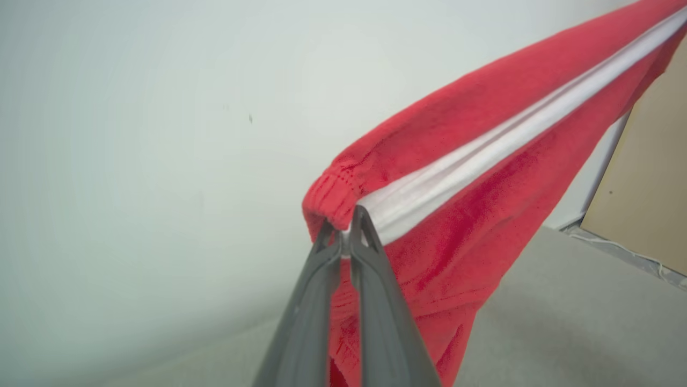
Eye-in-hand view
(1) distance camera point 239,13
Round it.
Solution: ~30 cm.
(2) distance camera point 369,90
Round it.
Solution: ~41 cm.
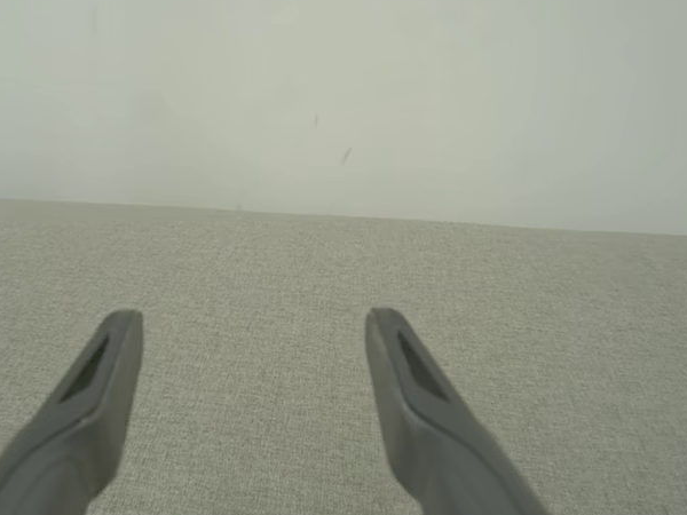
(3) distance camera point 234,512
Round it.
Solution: ~21 cm.
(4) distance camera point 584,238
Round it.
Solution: ~43 cm.
